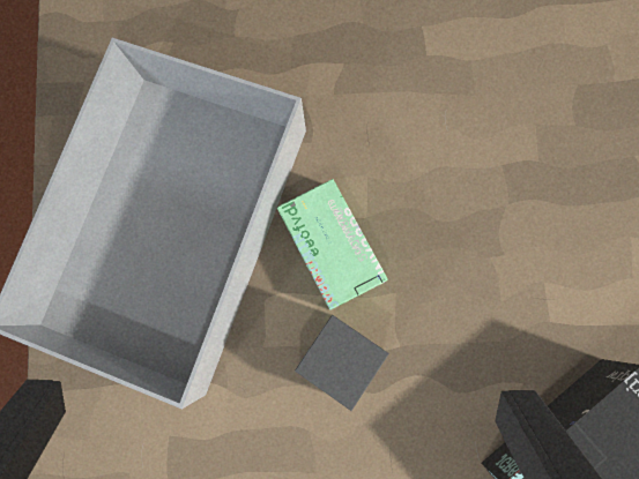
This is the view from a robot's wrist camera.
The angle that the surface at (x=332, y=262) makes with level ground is 0°.
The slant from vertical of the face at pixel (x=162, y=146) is 90°.
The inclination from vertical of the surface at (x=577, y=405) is 0°.
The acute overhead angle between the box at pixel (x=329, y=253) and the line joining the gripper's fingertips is 62°.
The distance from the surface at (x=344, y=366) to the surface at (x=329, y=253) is 8.8 centimeters.
